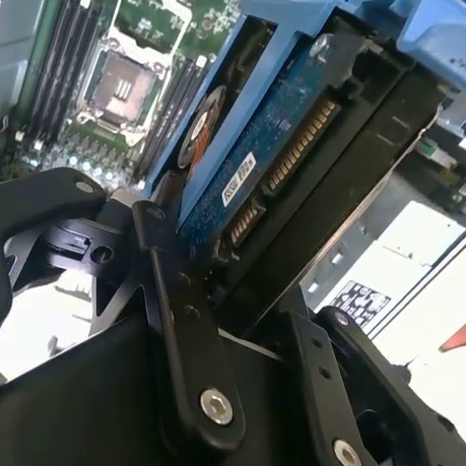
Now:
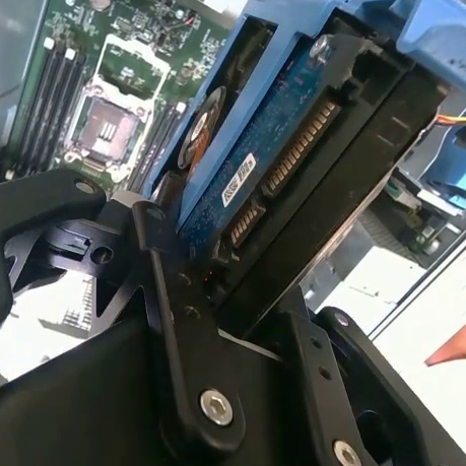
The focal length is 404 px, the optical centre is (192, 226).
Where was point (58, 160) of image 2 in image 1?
[70, 122]
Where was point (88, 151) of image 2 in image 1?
[102, 111]
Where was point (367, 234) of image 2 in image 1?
[401, 190]
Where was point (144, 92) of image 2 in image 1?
[162, 47]
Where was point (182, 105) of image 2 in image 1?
[202, 58]
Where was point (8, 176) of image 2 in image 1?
[18, 137]
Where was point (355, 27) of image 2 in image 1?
on the gripper
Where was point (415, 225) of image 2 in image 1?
[451, 184]
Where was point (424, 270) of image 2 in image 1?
[463, 229]
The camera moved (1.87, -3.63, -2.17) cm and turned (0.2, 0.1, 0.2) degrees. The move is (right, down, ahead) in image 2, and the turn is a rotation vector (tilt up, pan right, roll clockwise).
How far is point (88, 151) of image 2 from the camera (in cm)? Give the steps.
In image 1: (102, 111)
Lens distortion: small
With the camera's turn undone = (102, 111) rotated by (-0.2, -0.1, -0.2) degrees = (101, 113)
Parallax in y = 113 − 151 = -38 px
Pixels from centre = 113 − 226 = -113 px
Depth = (focal length × move down − pixels from centre × move ahead) ÷ parallax = (404 × (-3.63) − (-113) × (-2.17)) ÷ (-38) = (-1466.52 − 245.21) ÷ (-38) = -1711.73 ÷ (-38) = 45.0 cm
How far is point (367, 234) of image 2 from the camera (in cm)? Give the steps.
In image 1: (401, 190)
Lens distortion: small
With the camera's turn undone = (401, 190) rotated by (-0.2, -0.1, -0.2) degrees = (400, 191)
Parallax in y = 191 − 234 = -43 px
Pixels from centre = 191 − 226 = -35 px
Depth = (focal length × move down − pixels from centre × move ahead) ÷ parallax = (404 × (-3.63) − (-35) × (-2.17)) ÷ (-43) = (-1466.52 − 75.95) ÷ (-43) = -1542.47 ÷ (-43) = 35.9 cm
